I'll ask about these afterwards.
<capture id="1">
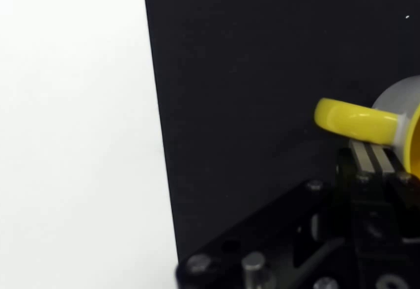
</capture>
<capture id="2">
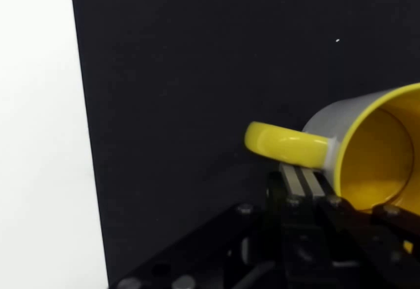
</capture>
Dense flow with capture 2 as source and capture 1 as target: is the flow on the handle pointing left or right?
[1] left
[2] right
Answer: [2]
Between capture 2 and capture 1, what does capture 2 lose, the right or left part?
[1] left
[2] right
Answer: [1]
